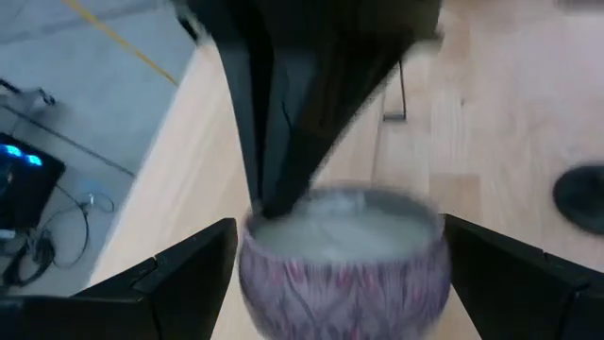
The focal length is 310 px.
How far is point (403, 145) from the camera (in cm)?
34.8
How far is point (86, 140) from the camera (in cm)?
212.9
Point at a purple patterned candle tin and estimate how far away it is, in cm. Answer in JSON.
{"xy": [344, 264], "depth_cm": 8.1}
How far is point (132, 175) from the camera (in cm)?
177.4
